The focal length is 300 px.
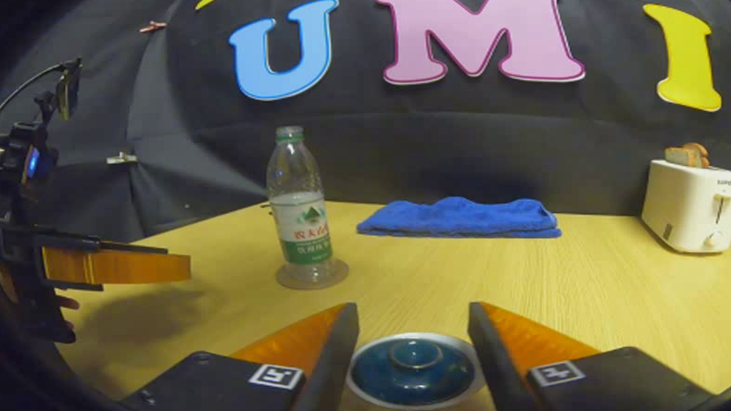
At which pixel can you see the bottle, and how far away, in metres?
(299,211), 0.360 metres

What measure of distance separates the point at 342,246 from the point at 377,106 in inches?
13.36

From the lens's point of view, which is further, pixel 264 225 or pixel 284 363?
pixel 264 225

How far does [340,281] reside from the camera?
0.378 m

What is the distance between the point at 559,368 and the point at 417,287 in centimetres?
29.0

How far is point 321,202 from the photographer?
0.376m

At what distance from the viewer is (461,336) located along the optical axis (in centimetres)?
24.1

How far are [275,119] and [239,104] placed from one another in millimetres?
151

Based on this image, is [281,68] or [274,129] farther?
[274,129]

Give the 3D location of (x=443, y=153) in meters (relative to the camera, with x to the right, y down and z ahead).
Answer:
(0.158, -0.123, 0.586)

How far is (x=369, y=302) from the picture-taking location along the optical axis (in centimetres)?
32.4

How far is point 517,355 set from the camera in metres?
0.083

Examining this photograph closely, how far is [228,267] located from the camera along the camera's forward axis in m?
0.428

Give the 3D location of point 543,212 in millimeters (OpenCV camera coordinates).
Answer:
(336, 16, 491)

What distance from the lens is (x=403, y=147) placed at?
2.029 ft

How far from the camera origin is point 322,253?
38.5cm

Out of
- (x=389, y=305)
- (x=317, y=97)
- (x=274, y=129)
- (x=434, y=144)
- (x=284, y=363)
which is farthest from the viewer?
(x=274, y=129)

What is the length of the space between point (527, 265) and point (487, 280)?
0.073 meters
